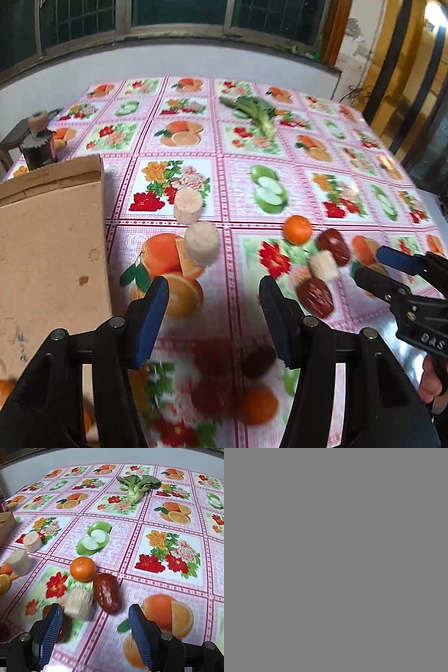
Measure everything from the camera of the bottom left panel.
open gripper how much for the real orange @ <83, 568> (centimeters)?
3.4 cm
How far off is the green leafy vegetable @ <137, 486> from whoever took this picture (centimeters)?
32.0 cm
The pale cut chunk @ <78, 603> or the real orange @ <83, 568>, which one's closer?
the pale cut chunk
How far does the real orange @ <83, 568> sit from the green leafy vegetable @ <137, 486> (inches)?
10.1 in
